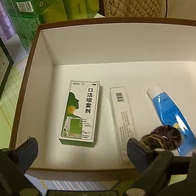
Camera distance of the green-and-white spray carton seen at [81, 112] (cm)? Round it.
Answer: 30 centimetres
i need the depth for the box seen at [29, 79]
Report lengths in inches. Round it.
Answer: 10 inches
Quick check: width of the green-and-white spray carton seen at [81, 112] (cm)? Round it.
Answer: 5 centimetres
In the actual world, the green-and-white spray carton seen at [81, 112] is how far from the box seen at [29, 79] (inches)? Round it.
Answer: 4 inches
